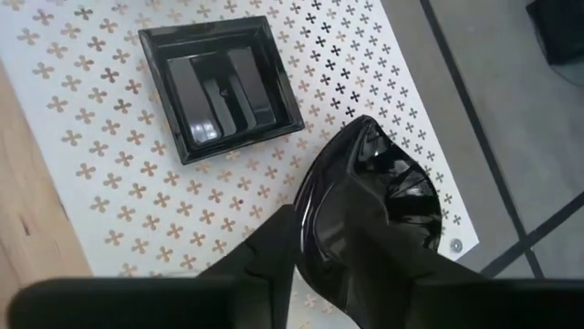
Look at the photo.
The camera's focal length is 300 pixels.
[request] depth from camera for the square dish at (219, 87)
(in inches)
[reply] 5.8 inches.
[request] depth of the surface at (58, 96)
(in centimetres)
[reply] 13.0 centimetres.
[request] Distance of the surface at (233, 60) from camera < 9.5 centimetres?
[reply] No.
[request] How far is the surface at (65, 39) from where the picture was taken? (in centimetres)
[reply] 13.4 centimetres.
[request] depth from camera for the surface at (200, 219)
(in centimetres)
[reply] 14.3 centimetres.
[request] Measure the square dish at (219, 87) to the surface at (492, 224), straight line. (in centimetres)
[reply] 180.1 centimetres.
